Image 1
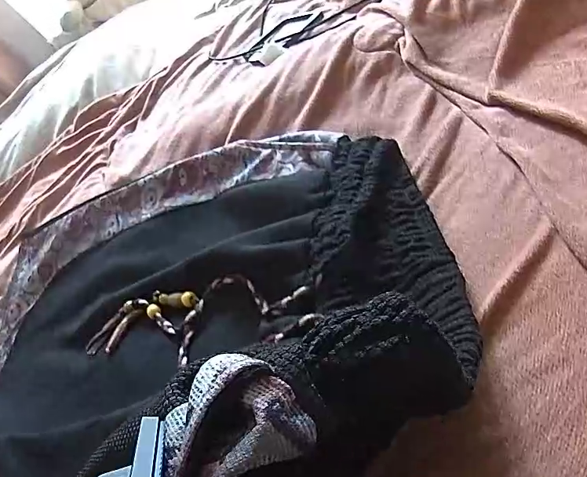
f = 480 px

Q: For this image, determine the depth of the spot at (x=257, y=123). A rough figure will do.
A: Roughly 48 cm.
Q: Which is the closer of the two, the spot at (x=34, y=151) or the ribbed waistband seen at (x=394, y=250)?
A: The ribbed waistband seen at (x=394, y=250).
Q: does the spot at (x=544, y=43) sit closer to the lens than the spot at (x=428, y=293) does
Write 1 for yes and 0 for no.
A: 0
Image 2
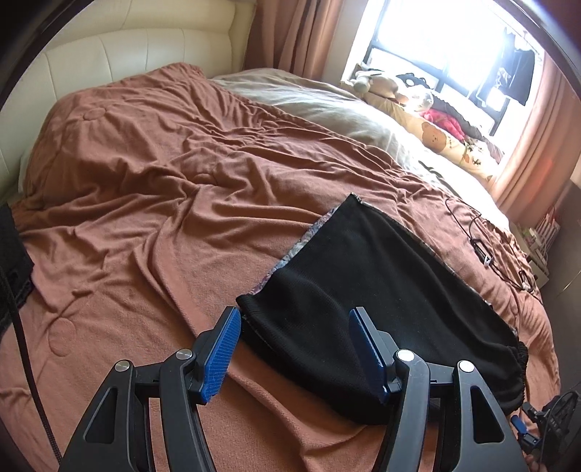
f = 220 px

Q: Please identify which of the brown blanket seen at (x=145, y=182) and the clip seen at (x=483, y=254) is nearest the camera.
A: The brown blanket.
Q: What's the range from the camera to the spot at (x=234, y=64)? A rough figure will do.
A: Roughly 95 cm.
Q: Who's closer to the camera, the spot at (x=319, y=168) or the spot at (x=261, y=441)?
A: The spot at (x=261, y=441).
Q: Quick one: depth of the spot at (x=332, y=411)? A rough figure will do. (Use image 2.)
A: Roughly 19 cm.
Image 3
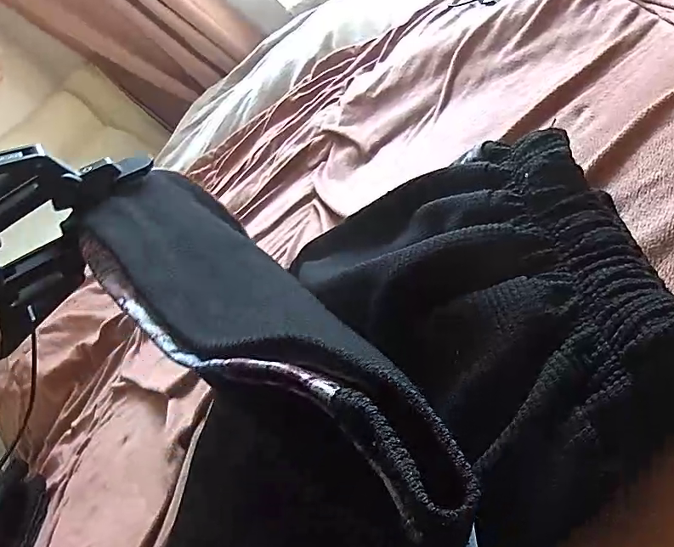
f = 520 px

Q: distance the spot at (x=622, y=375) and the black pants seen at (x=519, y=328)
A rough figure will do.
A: Roughly 4 cm.
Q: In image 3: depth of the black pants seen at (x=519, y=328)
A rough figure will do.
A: Roughly 17 cm.
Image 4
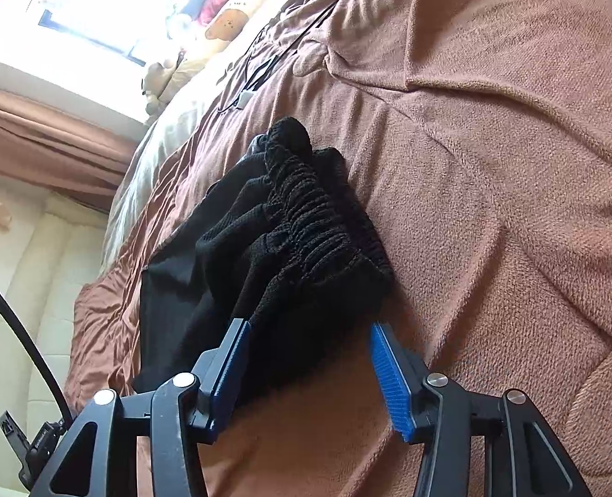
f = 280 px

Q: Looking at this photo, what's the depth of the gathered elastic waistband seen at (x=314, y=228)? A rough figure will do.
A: Roughly 15 cm.
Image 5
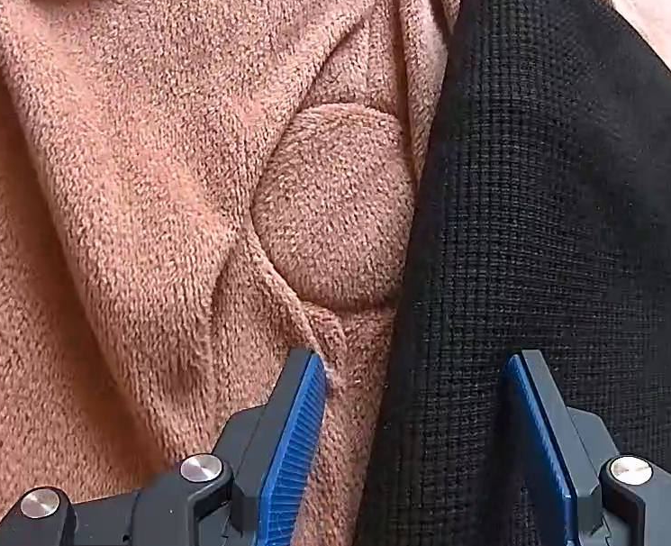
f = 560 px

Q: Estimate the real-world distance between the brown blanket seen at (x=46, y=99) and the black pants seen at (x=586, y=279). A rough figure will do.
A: Roughly 13 cm.
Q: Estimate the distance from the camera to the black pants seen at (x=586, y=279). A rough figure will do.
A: Roughly 13 cm.
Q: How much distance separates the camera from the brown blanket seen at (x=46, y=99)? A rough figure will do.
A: Roughly 9 cm.
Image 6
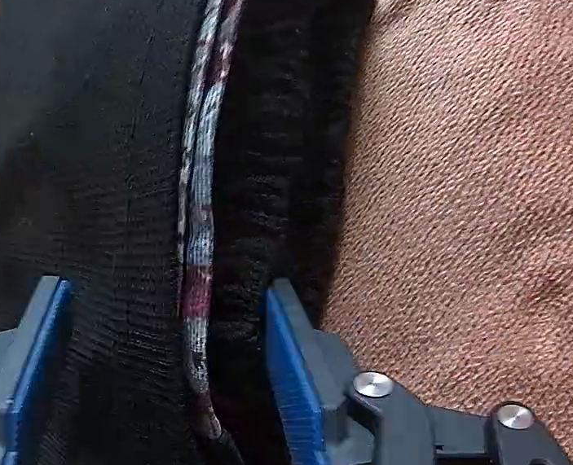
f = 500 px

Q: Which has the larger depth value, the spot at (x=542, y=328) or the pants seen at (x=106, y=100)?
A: The pants seen at (x=106, y=100).
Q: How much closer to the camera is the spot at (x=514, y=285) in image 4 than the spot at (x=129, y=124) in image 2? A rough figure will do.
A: 20 cm.
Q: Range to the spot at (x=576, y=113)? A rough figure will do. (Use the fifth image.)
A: Roughly 13 cm.
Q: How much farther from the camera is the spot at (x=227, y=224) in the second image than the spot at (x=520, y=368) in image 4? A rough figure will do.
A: 23 cm.
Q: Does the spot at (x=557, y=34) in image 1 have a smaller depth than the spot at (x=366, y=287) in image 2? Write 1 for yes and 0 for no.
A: 0
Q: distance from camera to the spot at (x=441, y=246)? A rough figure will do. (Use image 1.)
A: Roughly 25 cm.
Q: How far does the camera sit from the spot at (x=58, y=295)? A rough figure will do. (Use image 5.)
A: Roughly 10 cm.
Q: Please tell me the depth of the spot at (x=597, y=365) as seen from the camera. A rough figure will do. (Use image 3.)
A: Roughly 15 cm.
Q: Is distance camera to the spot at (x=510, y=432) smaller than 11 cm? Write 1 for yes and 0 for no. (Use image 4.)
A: 1
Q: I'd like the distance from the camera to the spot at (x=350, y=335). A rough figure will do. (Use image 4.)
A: Roughly 15 cm.
